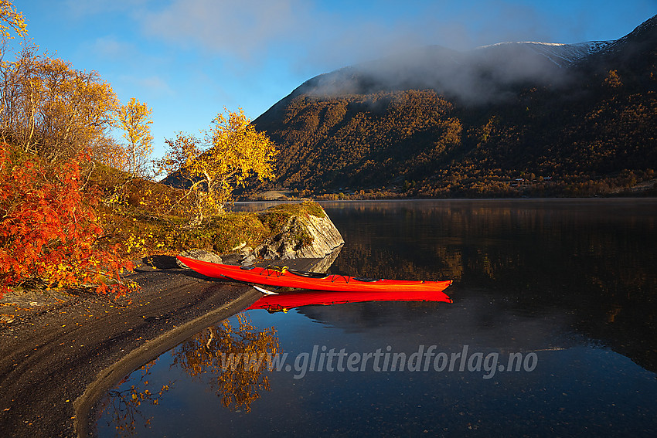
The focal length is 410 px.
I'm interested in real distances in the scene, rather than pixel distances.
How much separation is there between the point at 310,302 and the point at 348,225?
121ft

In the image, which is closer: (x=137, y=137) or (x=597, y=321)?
(x=597, y=321)

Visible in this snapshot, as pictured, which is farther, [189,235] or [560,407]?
[189,235]

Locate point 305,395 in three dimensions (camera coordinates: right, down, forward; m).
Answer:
(-0.48, 3.71, 8.73)

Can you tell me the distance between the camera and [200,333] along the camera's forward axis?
12125 mm

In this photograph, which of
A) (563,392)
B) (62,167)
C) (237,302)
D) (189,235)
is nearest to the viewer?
(563,392)

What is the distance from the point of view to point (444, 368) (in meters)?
10.1

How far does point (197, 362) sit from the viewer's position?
1021 centimetres

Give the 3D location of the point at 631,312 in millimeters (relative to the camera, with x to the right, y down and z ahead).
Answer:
(10420, 3221, 14266)

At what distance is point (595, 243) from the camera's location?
30.9m

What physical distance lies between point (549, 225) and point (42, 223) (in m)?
47.5

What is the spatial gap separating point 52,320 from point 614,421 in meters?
13.1

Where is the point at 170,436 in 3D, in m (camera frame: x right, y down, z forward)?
(-2.74, 3.78, 7.18)

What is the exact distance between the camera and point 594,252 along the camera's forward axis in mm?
27141

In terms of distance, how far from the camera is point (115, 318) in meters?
11.8

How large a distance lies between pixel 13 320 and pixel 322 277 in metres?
10.1

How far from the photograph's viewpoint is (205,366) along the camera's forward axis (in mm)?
10016

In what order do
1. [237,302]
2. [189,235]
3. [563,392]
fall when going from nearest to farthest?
1. [563,392]
2. [237,302]
3. [189,235]

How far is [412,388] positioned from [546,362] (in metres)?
3.81

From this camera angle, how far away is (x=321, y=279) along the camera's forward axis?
1688cm

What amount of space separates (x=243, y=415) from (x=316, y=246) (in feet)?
69.1

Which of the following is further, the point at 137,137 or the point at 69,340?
the point at 137,137

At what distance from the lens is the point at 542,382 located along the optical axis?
922 cm
